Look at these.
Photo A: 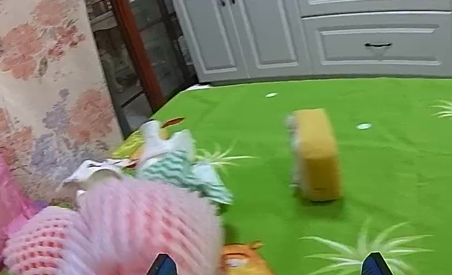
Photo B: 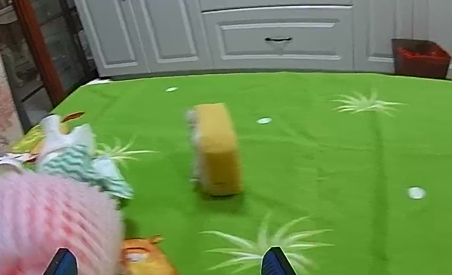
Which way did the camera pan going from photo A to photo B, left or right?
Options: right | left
right
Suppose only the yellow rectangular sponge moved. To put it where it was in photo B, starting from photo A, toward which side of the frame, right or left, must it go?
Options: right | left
left
